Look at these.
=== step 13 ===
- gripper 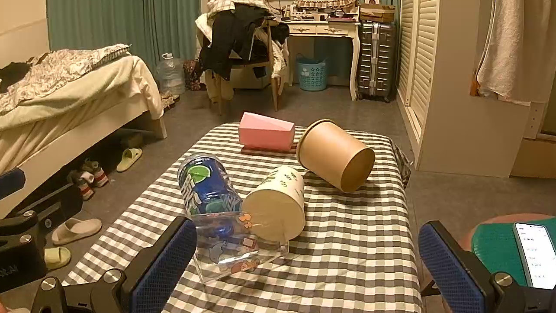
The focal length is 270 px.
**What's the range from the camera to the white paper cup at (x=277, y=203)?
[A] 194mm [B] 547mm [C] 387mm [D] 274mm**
[D]

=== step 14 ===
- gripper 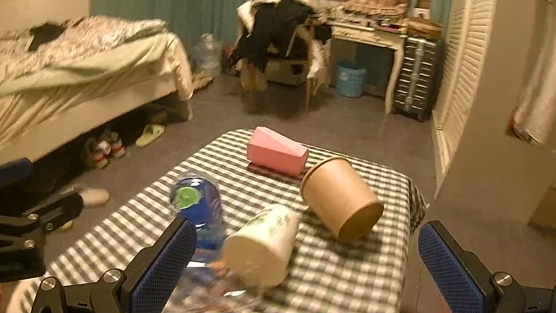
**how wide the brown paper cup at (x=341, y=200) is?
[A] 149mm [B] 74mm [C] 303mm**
[B]

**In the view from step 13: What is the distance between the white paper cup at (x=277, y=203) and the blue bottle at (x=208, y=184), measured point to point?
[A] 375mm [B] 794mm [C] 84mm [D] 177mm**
[C]

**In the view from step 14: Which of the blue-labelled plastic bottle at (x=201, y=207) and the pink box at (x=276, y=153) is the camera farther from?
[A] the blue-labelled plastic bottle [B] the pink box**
[B]

